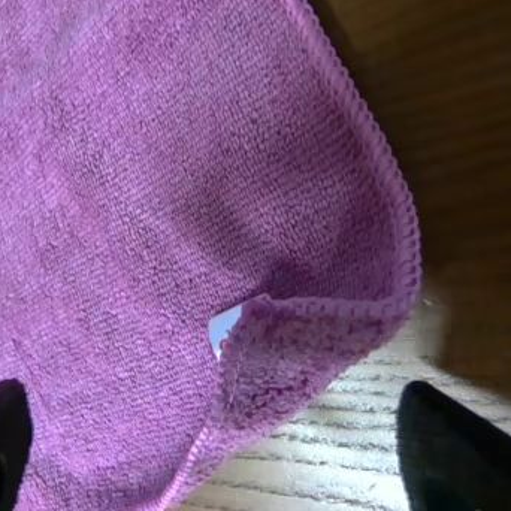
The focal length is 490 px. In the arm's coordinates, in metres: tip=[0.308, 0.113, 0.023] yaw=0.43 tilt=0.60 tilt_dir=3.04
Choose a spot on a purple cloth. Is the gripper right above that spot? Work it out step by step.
Purple cloth: at (70, 159)
Going straight down, the gripper lands at: (213, 411)
Offset right in the picture ≈ -0.067 m
Offset up in the picture ≈ 0.051 m
Picture right, in the arm's axes = (cos(yaw), sin(yaw)) = (cos(0.43), sin(0.43)) = (0.909, 0.417)
Picture up, in the arm's axes = (-sin(yaw), cos(yaw)) = (-0.417, 0.909)
Move = offset right × picture right + offset up × picture up = -0.067 × (0.909, 0.417) + 0.051 × (-0.417, 0.909) = (-0.082, 0.018) m
Goal = tip + move = (0.308, 0.113) + (-0.082, 0.018) = (0.226, 0.131) m
Distance to move = √((-0.082)² + 0.018²) = 0.084 m
Lined up (within 0.02 m)? 0.084 ≥ 0.02, so no
